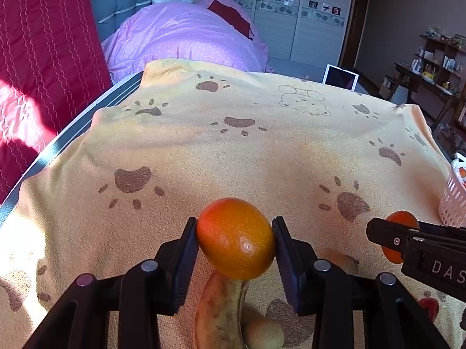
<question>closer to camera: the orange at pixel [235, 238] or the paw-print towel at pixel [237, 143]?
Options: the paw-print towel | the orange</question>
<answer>the orange</answer>
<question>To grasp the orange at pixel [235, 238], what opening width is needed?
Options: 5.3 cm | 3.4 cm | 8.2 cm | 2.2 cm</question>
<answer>3.4 cm</answer>
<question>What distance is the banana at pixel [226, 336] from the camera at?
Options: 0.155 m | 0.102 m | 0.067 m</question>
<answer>0.102 m</answer>
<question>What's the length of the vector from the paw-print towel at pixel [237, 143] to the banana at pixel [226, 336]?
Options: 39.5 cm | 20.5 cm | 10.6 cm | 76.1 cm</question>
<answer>20.5 cm</answer>
